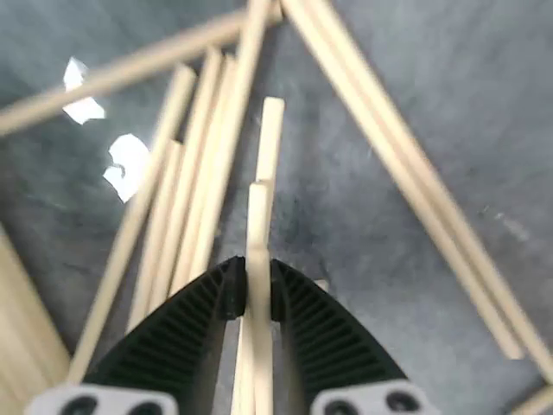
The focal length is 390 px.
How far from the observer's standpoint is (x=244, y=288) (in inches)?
4.84

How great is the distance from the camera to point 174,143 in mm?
128

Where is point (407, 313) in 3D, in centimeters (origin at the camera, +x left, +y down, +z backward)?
(-4.6, 4.0, -14.9)

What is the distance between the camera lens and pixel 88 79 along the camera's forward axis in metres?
0.123

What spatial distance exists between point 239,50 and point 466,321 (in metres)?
0.128

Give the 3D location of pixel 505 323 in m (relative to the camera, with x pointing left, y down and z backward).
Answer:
(-0.084, 0.044, -0.150)

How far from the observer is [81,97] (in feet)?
0.408

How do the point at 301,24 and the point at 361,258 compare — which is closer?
the point at 301,24

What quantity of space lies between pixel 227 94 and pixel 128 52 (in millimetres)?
32

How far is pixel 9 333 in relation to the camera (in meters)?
0.146

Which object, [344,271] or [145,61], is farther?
[344,271]

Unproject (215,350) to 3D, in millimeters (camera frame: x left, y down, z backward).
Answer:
(18, 36, -100)

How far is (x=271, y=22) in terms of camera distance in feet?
0.391

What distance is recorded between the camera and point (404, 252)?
14.2 centimetres

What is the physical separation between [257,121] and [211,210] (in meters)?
0.034

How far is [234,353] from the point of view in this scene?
0.502 feet

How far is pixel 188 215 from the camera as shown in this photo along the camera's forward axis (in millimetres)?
136

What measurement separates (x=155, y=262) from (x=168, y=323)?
49 mm

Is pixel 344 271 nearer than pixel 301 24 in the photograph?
No

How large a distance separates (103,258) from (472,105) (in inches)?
5.42

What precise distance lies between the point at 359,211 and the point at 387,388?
7.1 cm
